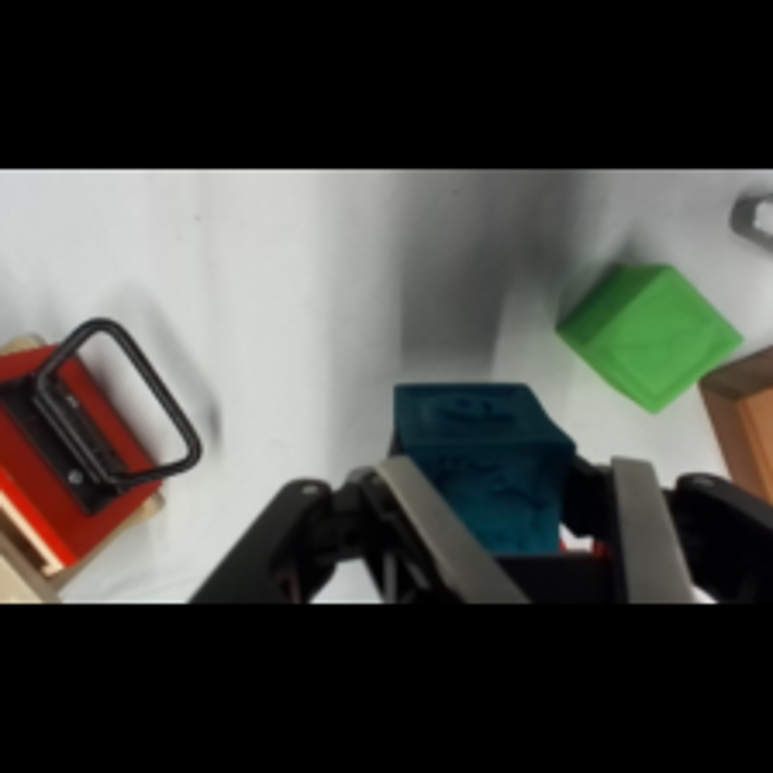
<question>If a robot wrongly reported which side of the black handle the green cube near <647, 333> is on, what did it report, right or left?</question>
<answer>left</answer>
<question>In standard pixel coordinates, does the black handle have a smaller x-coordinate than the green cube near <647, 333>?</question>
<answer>yes</answer>
